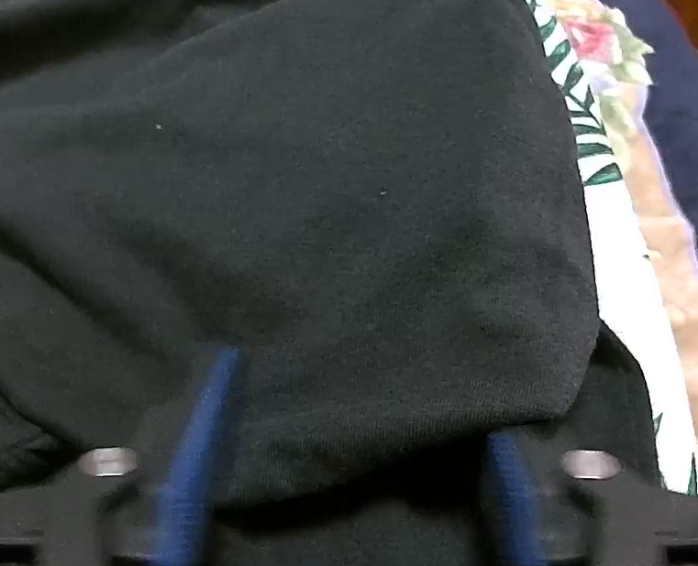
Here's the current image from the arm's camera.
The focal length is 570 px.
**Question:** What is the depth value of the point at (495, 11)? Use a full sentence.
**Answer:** The camera sees the point at (495, 11) at a depth of 15.1 centimetres.

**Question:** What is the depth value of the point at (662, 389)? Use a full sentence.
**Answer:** The camera sees the point at (662, 389) at a depth of 12.1 centimetres.

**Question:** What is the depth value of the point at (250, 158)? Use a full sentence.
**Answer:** The camera sees the point at (250, 158) at a depth of 13.7 centimetres.

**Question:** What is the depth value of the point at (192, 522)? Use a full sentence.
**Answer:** The camera sees the point at (192, 522) at a depth of 7.1 centimetres.

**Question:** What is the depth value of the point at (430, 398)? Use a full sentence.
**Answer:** The camera sees the point at (430, 398) at a depth of 9.6 centimetres.

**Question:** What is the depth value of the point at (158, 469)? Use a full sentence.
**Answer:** The camera sees the point at (158, 469) at a depth of 7.7 centimetres.

